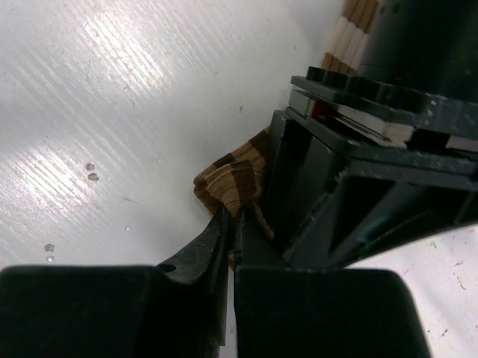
Could you work out the 3D offset from the gripper's fingertips to the brown sock? Three numbers please, in cm, along the camera axes: x right, y down, z forward. -> (-0.1, -1.6, -1.1)
